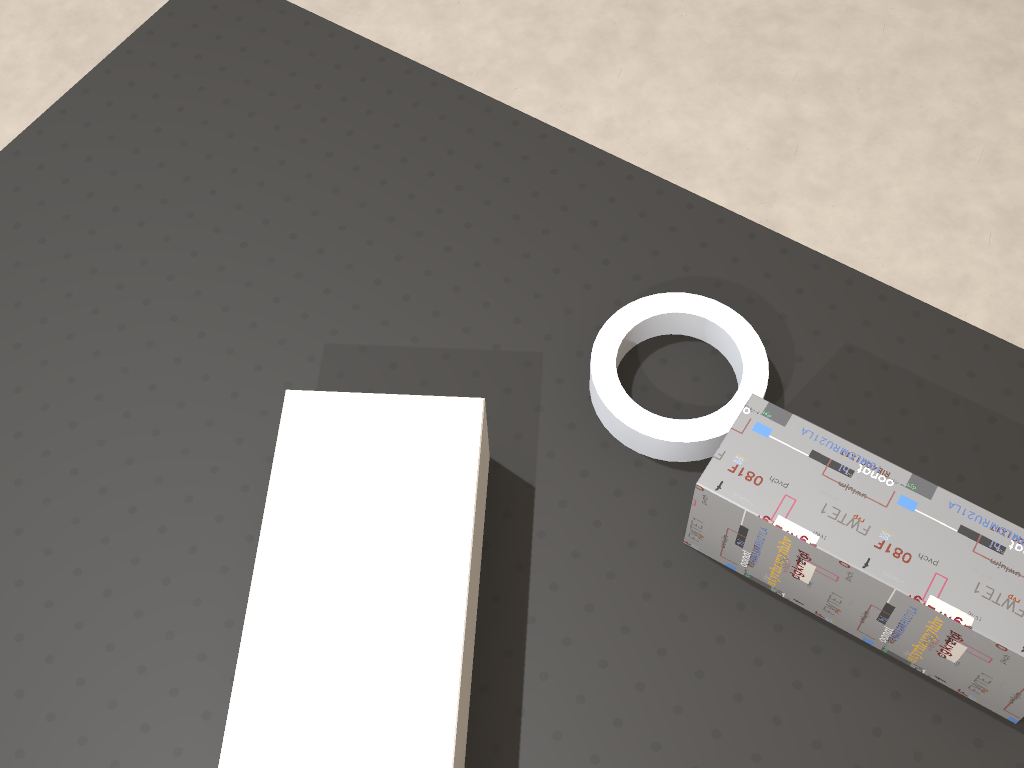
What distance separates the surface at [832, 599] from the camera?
approximately 0.70 m

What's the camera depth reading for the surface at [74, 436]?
approximately 0.79 m

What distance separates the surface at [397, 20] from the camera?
approximately 2.12 m

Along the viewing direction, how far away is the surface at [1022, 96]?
approximately 2.00 m

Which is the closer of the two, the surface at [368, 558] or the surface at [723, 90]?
the surface at [368, 558]

